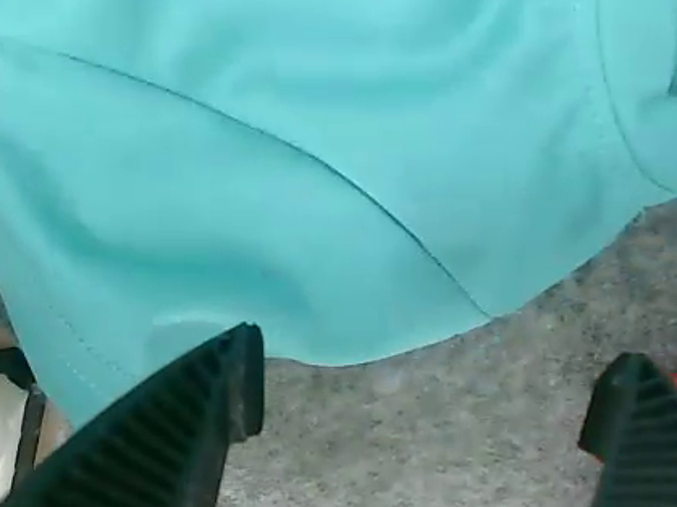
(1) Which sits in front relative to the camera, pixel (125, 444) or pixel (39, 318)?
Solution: pixel (125, 444)
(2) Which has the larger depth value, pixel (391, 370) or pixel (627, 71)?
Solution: pixel (391, 370)
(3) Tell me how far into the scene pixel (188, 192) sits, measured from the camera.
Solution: about 178 millimetres
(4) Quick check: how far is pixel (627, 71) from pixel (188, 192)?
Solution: about 106 millimetres
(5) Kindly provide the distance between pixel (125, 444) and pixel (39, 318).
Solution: about 108 millimetres
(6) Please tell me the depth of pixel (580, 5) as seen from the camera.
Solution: about 163 millimetres
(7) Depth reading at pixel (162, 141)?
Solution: about 172 millimetres
